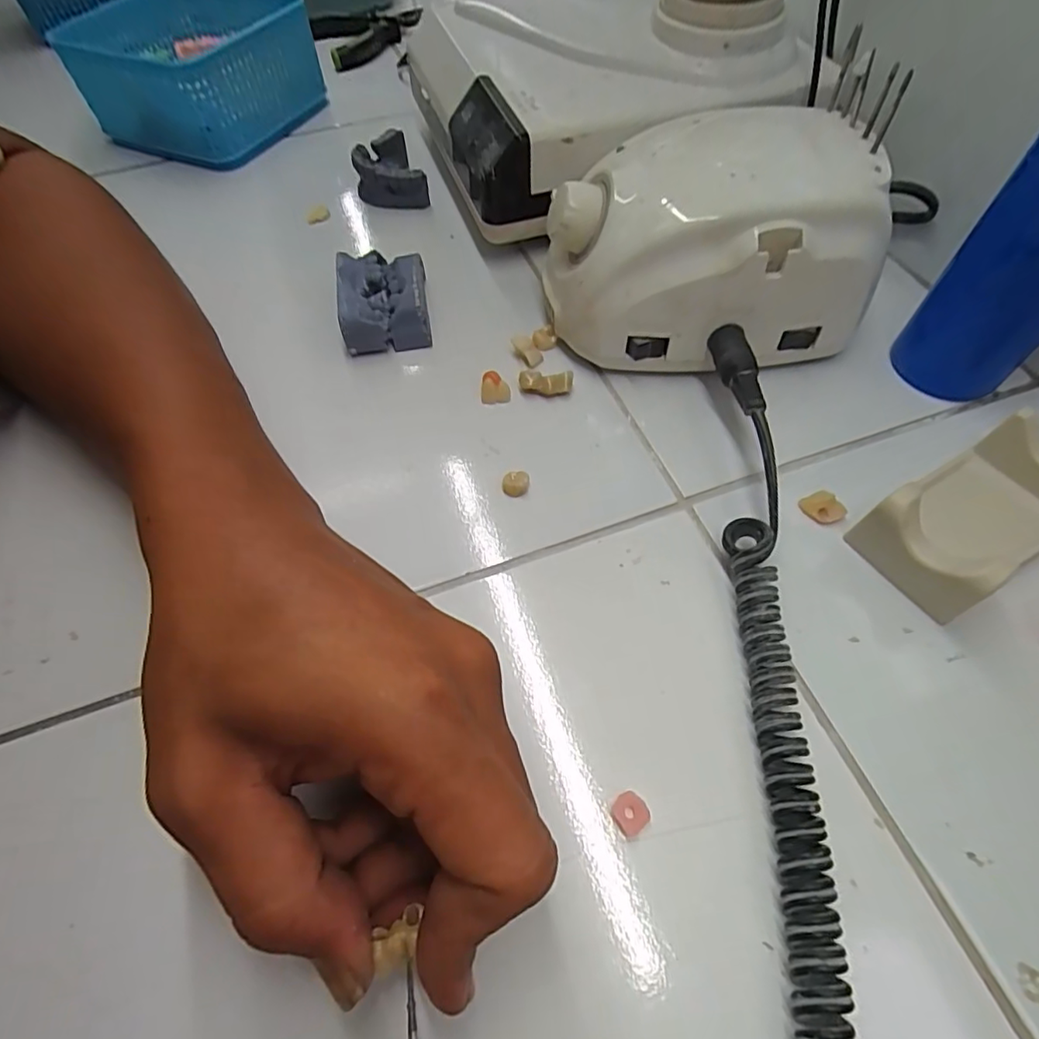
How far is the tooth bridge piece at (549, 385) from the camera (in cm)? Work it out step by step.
Edge pixels: (518, 383), (572, 384)
True size ≈ 2.6 cm
Apparent size = √((572 − 518)² + (384 − 383)²) = 54 px
Focal length ≈ 560 px
Depth = focal length × true size ÷ apparent size = 560 × 2.6 ÷ 54 = 27.0 cm
